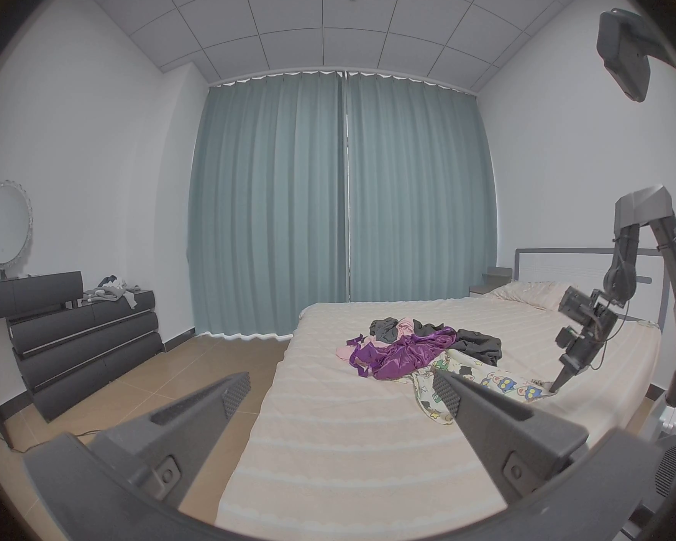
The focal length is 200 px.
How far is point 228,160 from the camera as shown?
5.546 feet

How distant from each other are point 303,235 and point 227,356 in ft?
4.035

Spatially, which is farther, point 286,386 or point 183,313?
point 183,313

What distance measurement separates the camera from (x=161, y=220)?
135.0cm

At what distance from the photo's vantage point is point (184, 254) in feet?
5.503

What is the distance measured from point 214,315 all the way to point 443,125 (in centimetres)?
317.7

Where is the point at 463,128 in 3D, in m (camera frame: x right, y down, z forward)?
(1.438, -1.655, 1.755)

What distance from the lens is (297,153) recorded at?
1.716m

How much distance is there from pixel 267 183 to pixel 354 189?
0.811 m

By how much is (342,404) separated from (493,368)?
15.76 inches

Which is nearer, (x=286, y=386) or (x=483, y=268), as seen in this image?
(x=286, y=386)

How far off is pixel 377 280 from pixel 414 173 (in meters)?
1.116

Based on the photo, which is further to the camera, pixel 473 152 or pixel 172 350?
pixel 473 152

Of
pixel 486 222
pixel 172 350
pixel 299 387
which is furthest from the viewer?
pixel 486 222

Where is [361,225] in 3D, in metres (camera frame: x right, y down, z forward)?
(0.216, -0.409, 1.780)

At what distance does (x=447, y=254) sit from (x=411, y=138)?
124.0 cm

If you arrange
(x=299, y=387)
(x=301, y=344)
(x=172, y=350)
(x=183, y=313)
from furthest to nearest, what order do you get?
(x=183, y=313) → (x=172, y=350) → (x=301, y=344) → (x=299, y=387)

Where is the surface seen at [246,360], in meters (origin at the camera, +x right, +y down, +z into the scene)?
(-0.726, 0.705, 1.403)

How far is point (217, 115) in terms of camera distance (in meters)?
1.646

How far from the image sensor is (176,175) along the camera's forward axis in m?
1.459

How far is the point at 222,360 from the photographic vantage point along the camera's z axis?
135.4 cm

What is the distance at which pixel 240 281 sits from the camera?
178.0 centimetres

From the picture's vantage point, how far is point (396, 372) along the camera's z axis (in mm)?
500
